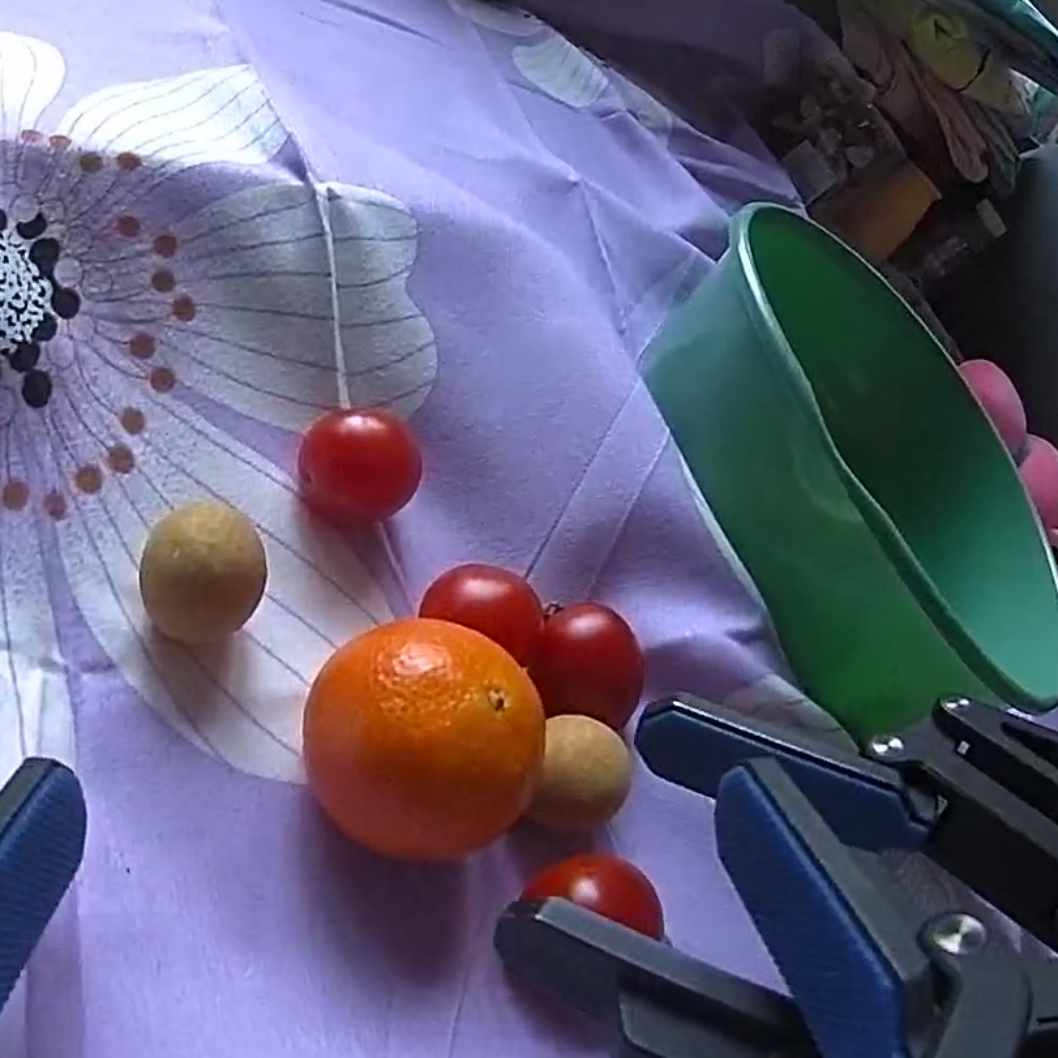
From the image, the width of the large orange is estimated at 4.3 centimetres.
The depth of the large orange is 13.1 centimetres.
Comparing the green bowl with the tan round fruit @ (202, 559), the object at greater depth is the green bowl.
